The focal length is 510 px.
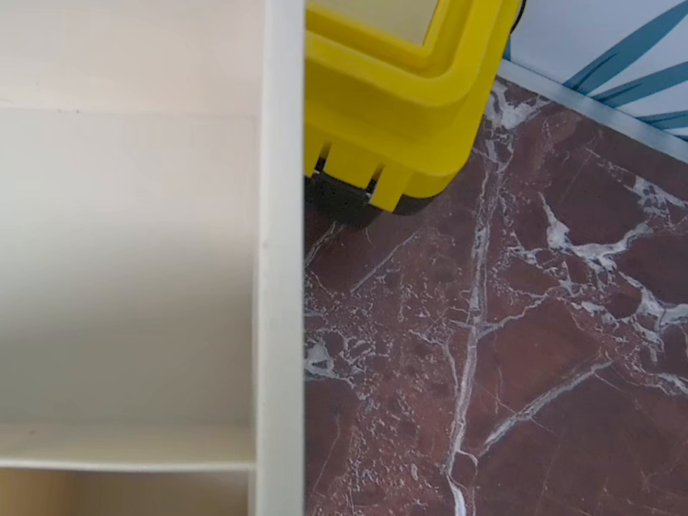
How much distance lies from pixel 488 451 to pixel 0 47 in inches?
14.60

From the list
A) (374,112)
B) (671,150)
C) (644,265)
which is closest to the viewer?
(374,112)

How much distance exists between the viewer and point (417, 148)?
0.240 meters

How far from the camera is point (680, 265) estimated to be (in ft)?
1.444

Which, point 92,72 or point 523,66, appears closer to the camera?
point 92,72

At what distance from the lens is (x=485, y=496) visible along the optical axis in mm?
375

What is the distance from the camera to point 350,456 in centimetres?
36.2

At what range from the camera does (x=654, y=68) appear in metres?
0.434

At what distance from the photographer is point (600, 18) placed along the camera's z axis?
412 millimetres

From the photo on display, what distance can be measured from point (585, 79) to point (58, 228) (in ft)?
1.474

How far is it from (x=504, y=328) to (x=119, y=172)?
0.327 metres

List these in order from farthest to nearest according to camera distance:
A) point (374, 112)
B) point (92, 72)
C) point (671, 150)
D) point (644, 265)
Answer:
point (671, 150) → point (644, 265) → point (374, 112) → point (92, 72)

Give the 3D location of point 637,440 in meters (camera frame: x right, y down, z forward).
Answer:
(0.211, 0.126, 0.405)

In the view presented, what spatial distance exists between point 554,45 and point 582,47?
0.020m

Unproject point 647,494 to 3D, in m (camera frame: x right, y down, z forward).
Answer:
(0.215, 0.160, 0.398)

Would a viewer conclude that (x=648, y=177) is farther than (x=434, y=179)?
Yes

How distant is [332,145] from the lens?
9.51 inches

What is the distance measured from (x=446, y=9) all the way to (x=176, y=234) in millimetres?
158

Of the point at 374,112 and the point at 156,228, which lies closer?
the point at 156,228

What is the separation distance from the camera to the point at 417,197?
0.265 m

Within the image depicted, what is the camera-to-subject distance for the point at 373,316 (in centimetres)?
38.6

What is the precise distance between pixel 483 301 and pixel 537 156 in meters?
0.121

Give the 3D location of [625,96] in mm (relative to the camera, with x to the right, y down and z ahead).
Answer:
(227, -124, 467)
